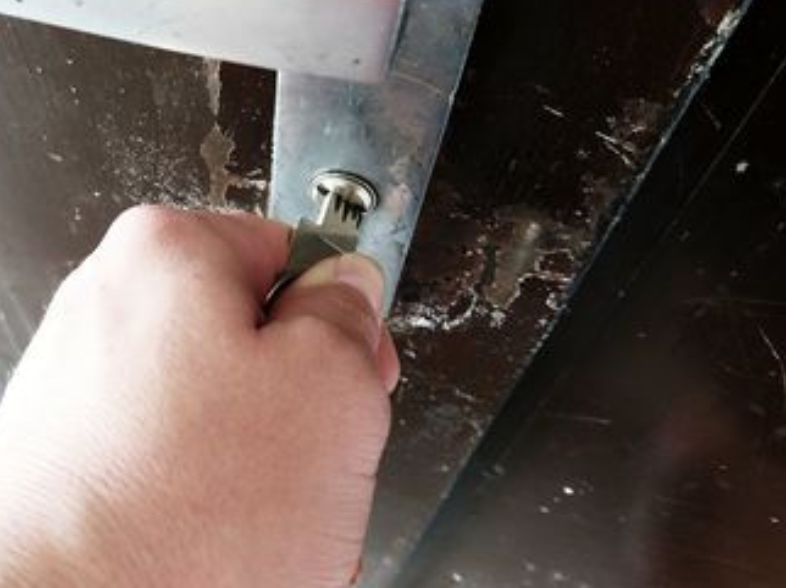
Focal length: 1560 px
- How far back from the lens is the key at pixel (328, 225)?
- About 34.4 cm from the camera.
